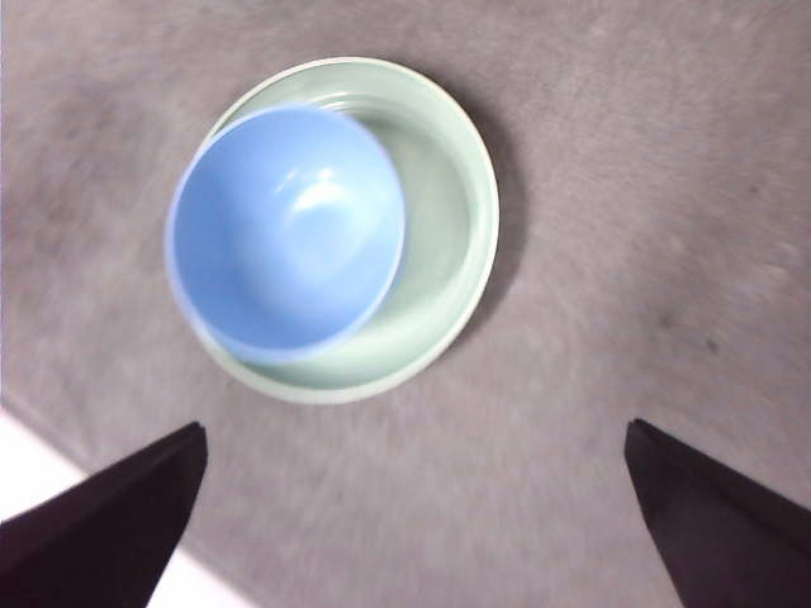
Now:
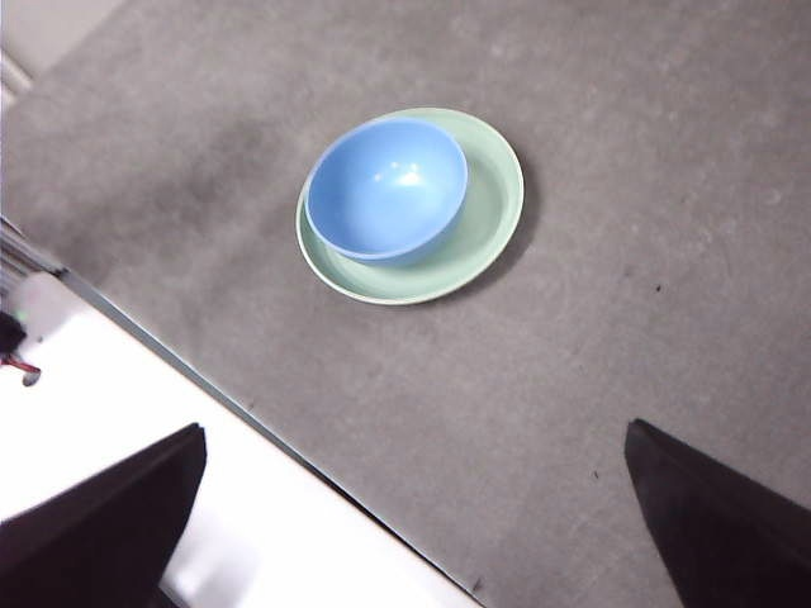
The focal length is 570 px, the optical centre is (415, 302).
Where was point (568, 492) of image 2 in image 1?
out of view
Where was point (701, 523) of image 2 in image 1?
on the gripper
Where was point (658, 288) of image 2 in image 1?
[712, 345]
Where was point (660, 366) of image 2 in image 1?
hidden
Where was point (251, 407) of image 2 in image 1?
hidden
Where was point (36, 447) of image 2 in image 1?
out of view
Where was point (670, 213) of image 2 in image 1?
[731, 212]
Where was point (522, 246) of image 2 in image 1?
[504, 279]
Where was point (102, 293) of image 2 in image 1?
out of view
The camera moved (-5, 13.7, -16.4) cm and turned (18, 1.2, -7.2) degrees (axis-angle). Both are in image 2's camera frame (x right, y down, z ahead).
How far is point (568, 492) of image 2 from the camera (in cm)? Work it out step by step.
Same point in image 1: out of view, so can't triangulate
Depth by eye ≈ 38.3 cm
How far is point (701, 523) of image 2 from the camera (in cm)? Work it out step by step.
Same point in image 1: it moves with the camera, so can't triangulate
Depth by eye ≈ 9.5 cm
